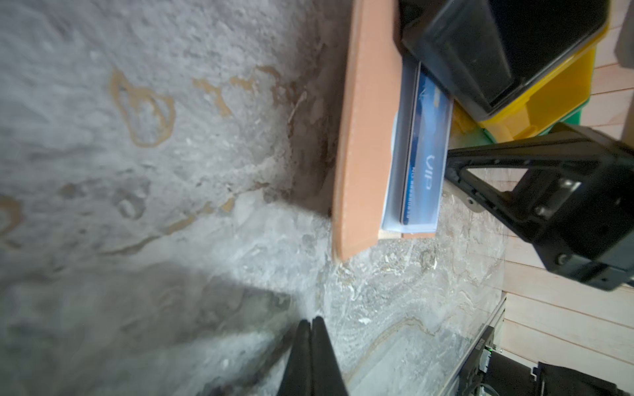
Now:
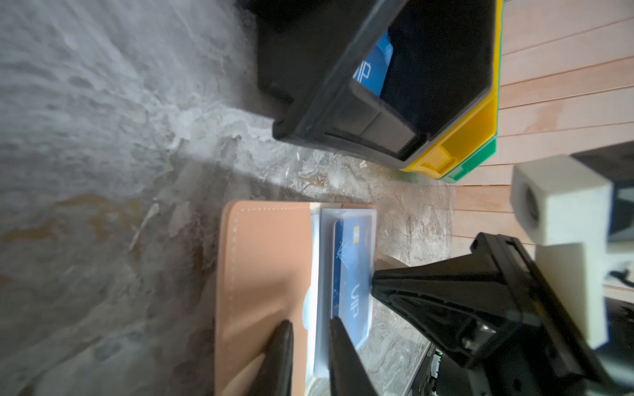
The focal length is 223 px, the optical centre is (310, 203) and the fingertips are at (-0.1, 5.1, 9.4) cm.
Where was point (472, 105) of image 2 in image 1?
[572, 50]
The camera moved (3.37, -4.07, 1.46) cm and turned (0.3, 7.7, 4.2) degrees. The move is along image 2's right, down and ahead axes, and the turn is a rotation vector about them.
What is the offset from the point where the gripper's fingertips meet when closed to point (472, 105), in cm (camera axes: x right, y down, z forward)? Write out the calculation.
Same point in image 1: (572, 50)
Lens distortion: small
Corrected for the turn = (572, 50) rotated by (-0.3, -7.7, -4.2) degrees = (500, 56)
Shift in y = 56 - 105 = -49 px
Pixels from centre = 56 - 203 = -147 px
Depth = (focal length · move down - pixels from centre · move ahead) / shift = (223 · (-4.07) - (-147) · 1.46) / (-49) = (-907.61 - (-214.62)) / (-49) = -692.99 / (-49) = 14.1 cm
Right of the camera ≈ 10.3 cm
Down from the camera ≈ -5.9 cm
From the fingertips = (right, down, depth) - fingertips = (10.3, -5.9, 14.1) - (-0.1, 5.1, 9.4) = (10.4, -11.0, 4.7) cm
Between the fingers? no
